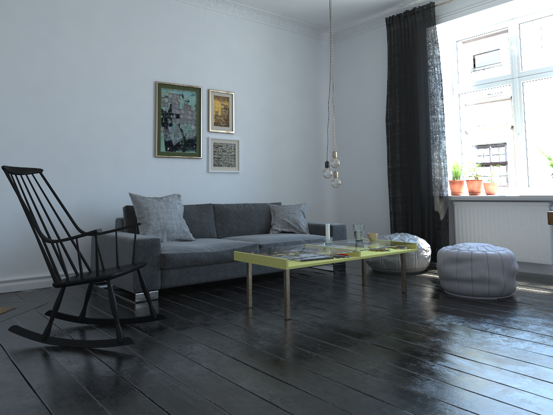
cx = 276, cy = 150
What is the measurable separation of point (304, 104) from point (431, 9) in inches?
78.1

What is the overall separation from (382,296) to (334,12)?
372 cm

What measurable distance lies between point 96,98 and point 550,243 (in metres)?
4.61

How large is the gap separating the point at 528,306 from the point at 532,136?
2392 millimetres

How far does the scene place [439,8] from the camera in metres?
5.56

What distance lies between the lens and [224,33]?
571cm

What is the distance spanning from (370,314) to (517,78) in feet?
11.4

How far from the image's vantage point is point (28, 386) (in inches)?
81.1

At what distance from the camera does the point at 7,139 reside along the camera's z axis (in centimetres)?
417

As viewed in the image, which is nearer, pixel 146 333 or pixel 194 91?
pixel 146 333

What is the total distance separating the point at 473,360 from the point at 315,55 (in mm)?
4938

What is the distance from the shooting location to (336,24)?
21.3 feet

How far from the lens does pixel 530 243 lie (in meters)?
4.67

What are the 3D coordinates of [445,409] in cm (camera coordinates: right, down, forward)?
(64, 98, 180)

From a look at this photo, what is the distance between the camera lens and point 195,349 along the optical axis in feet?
8.30

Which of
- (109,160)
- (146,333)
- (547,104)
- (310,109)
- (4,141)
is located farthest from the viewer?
(310,109)

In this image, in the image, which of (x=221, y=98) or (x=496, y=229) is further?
(x=221, y=98)

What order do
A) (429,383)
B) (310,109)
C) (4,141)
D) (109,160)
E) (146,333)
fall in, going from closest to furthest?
(429,383) < (146,333) < (4,141) < (109,160) < (310,109)

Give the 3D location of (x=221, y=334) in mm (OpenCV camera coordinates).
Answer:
(-324, 1076, 2784)

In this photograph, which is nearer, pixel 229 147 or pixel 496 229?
pixel 496 229

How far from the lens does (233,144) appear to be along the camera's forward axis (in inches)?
223

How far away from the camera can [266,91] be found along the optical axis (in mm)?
6045

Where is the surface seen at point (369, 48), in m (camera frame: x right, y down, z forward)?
(1.25, -1.37, 6.36)
